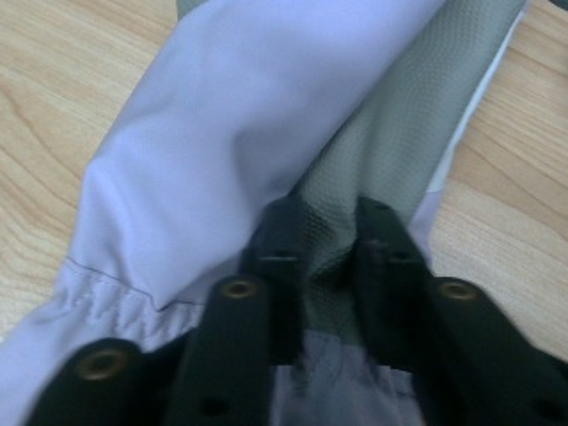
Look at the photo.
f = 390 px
Prompt: With point (199,220) as zero, what's the depth of point (536,256)? In centimeters, please. Roughly is fine. Digits only.
Response: 4

Prompt: Work out how far point (425,68) is from point (199,220). In centimeters, please. Roughly is fine. Digits only.
Response: 7

Prompt: Compute the depth of point (421,61) in camera coordinates. In centimeters, please. Roughly is fine. Digits only.
Response: 10

Prompt: Checking: how far is point (281,18) from my camera right now? In centimeters, please. Roughly is fine. Digits only.
Response: 8

Prompt: What's the camera's distance to point (439,274)? In centimeters, please. Roughly is fine. Digits only.
Response: 12

Prompt: For this image, is point (425,68) less than 20 cm away from the camera?
Response: Yes.

